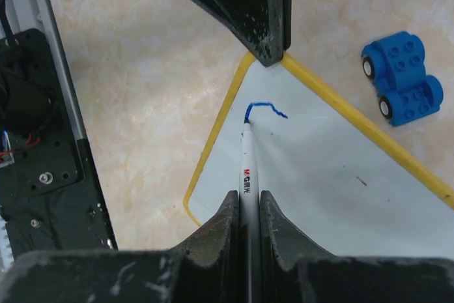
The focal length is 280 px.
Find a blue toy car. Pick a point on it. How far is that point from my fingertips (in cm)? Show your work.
Where the fingertips would meet: pixel (252, 196), depth ≈ 14.9 cm
Blue toy car: pixel (410, 93), depth ≈ 30.0 cm
Ahead = object depth - fingertip depth = 30.0 - 14.9 = 15.1 cm
Right of the fingertips ≈ 16.6 cm
Down from the fingertips ≈ -8.9 cm
Straight-line distance = √(ahead² + right² + down²) = √(15.1² + 16.6² + (-8.9)²) = 24.1 cm
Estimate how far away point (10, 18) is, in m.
0.355
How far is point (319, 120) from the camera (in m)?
0.150
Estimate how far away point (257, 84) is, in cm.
16.1
